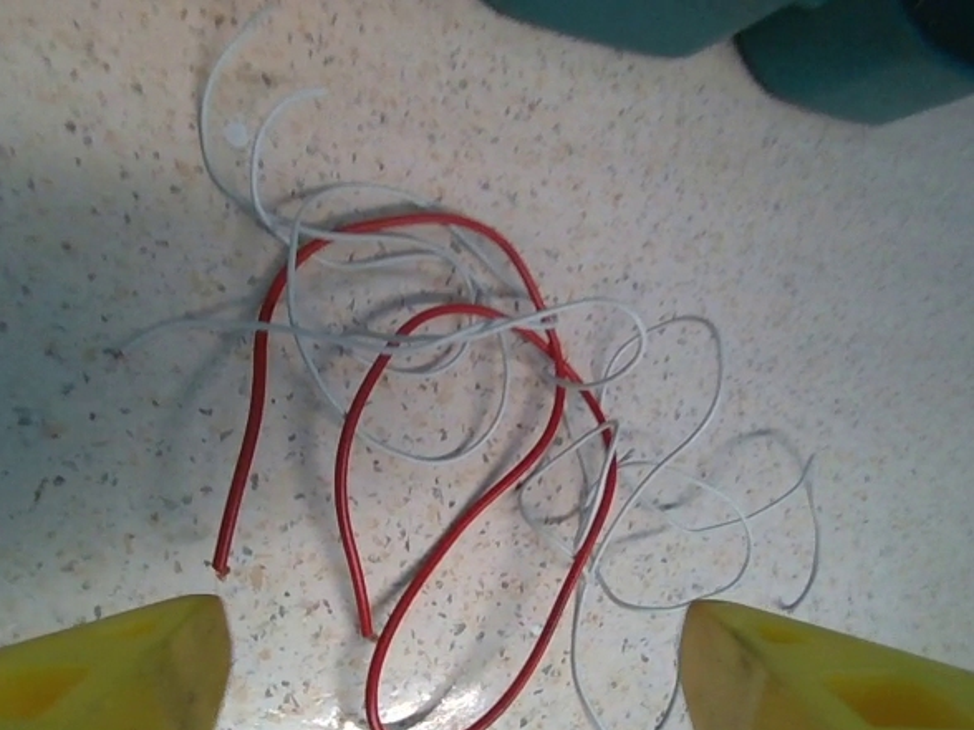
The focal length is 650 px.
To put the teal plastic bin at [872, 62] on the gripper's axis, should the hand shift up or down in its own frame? Up.
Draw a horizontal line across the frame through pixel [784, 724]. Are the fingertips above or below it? Above.
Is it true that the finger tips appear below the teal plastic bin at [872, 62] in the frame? Yes.
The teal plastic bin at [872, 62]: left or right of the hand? Right.
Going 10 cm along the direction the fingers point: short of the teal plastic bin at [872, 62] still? Yes.
